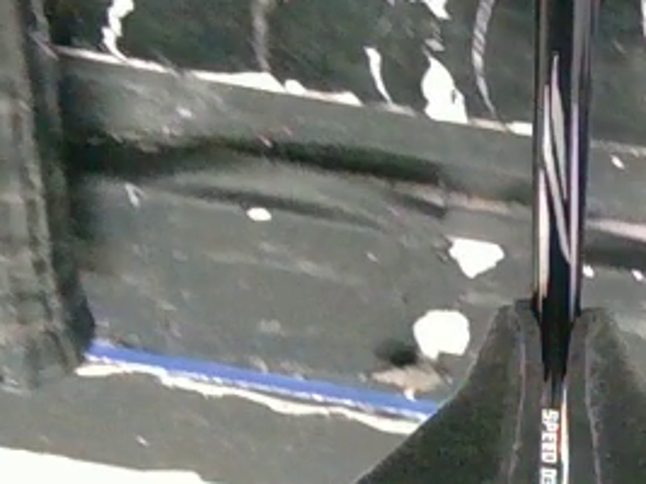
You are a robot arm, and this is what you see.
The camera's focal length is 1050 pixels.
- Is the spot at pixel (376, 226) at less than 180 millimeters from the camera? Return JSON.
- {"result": false}
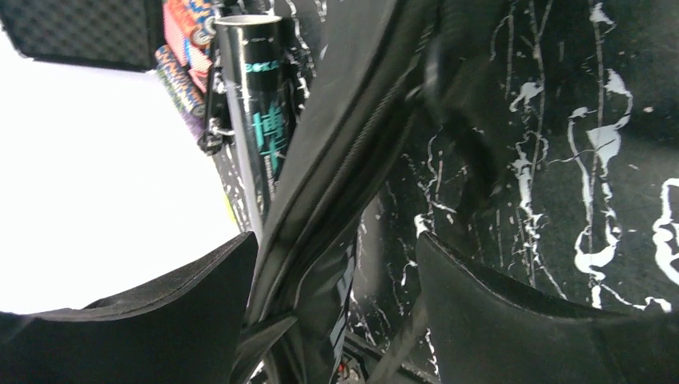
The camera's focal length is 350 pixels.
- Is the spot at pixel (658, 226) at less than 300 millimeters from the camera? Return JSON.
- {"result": true}
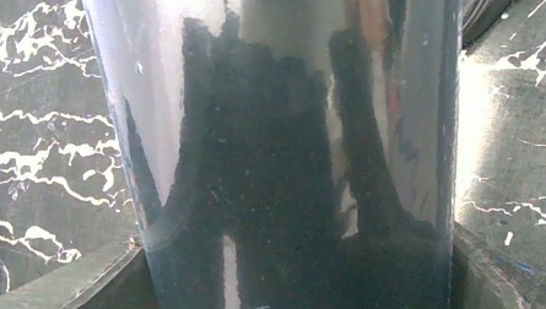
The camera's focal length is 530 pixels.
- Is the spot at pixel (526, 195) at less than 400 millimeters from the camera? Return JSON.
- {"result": true}
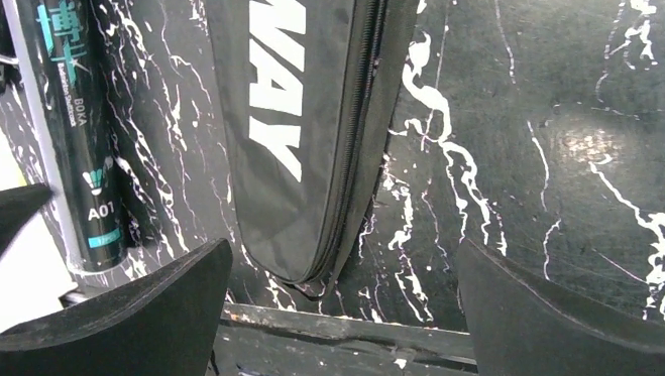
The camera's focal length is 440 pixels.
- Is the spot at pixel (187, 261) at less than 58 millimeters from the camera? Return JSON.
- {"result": false}
